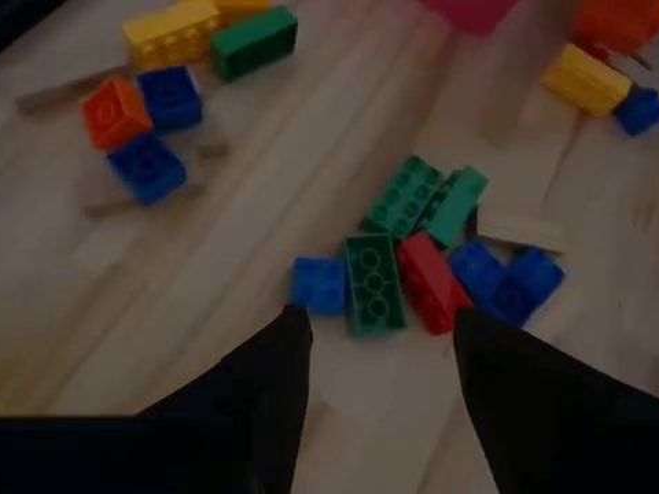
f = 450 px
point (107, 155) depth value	259 millimetres
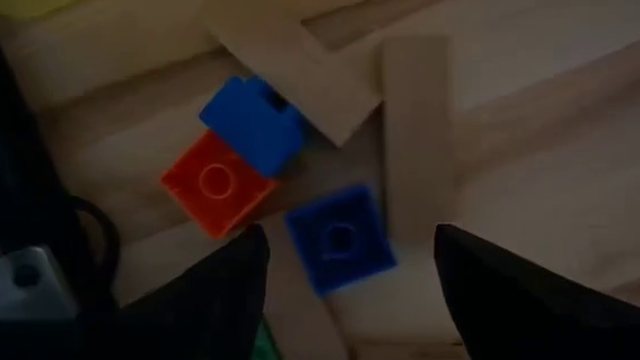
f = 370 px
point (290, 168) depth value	154 millimetres
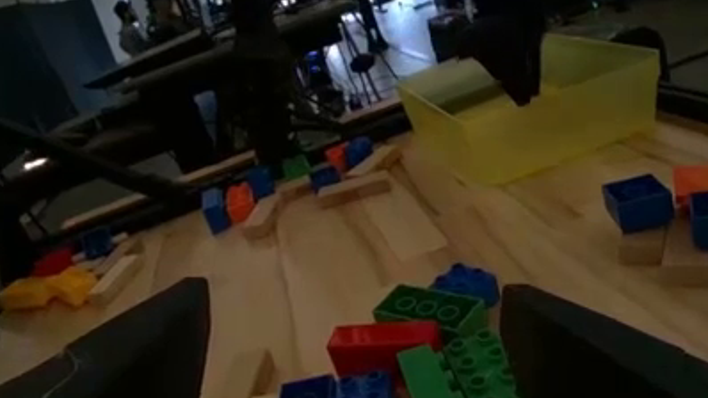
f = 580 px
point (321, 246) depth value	533 millimetres
